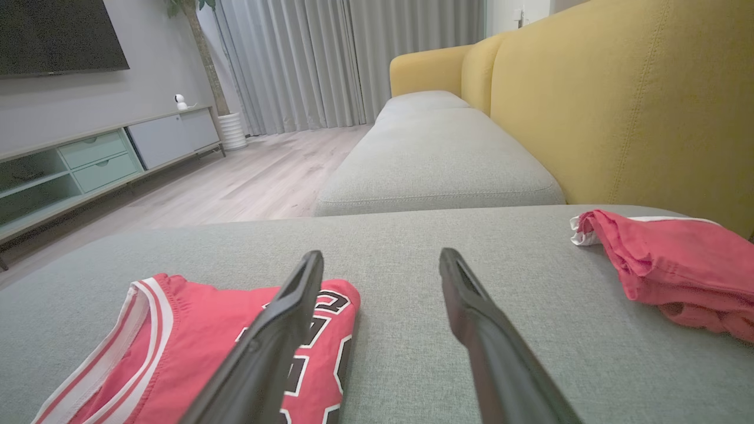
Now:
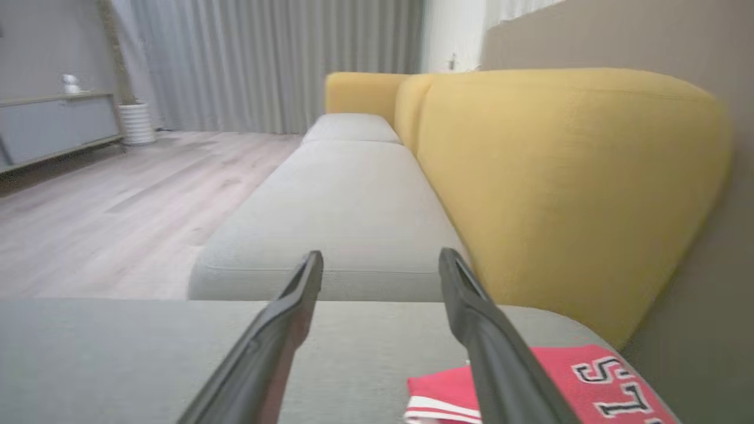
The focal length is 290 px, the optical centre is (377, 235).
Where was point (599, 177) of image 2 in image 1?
[690, 67]
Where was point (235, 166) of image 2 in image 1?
[316, 156]
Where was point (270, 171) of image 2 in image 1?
[346, 156]
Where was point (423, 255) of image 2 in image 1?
[512, 177]
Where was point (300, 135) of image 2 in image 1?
[368, 122]
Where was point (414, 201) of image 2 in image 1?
[496, 142]
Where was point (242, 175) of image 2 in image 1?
[323, 162]
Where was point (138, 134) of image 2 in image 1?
[233, 140]
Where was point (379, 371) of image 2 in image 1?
[490, 232]
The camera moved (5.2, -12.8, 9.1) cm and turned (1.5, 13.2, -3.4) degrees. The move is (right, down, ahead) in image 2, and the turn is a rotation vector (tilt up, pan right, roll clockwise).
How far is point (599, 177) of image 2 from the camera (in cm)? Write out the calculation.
In image 1: (690, 67)
Lens distortion: too large to triangulate
Depth ≈ 40.5 cm
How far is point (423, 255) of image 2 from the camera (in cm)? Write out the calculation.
In image 1: (512, 177)
Lens distortion: small
Without the rotation = (512, 177) rotated by (-1.5, -13.2, 3.4) degrees = (440, 194)
Disparity in y = 194 − 255 = -61 px
Pixels from centre = 194 − 235 = -41 px
Depth = (focal length × move down − pixels from centre × move ahead) ÷ disparity = (290 × (-12.8) − (-41) × 9.1) ÷ (-61) = (-3712 − (-373.1)) ÷ (-61) = -3338.9 ÷ (-61) = 54.7 cm
